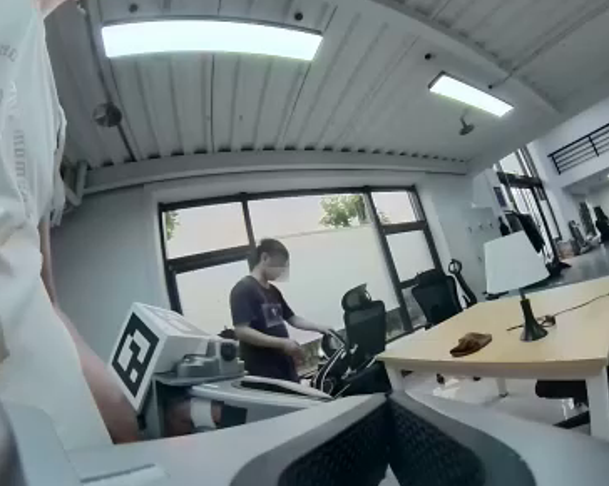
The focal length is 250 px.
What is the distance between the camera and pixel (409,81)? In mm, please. 2121 millimetres
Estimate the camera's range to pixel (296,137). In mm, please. 2835 millimetres
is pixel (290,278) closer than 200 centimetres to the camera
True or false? false
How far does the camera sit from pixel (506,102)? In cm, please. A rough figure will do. 188 centimetres
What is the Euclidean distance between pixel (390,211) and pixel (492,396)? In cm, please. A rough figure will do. 288 centimetres
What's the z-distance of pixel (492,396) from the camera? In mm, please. 1290 millimetres
